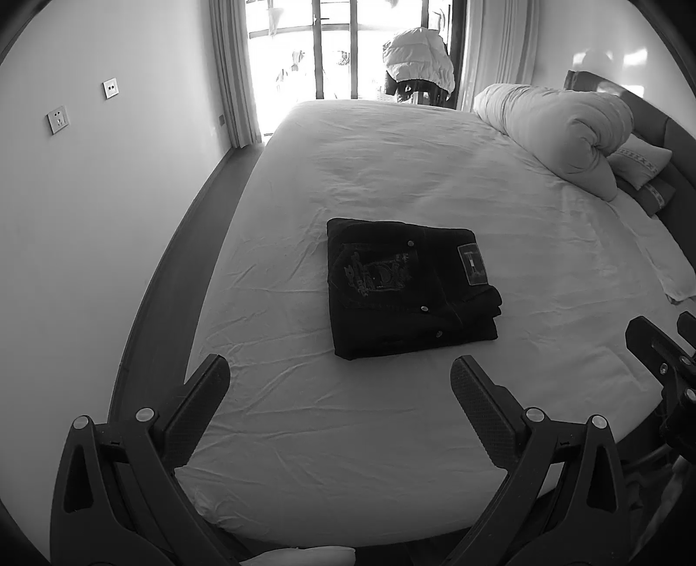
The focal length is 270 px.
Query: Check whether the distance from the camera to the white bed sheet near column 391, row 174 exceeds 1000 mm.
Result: No.
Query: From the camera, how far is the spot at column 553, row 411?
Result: 287 mm.
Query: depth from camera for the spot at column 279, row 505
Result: 239 mm.
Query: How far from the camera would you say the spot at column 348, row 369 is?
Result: 348 mm.
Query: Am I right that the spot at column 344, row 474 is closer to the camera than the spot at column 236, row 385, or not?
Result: Yes.
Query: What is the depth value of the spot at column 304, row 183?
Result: 620 mm.
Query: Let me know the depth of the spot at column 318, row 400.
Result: 323 mm.
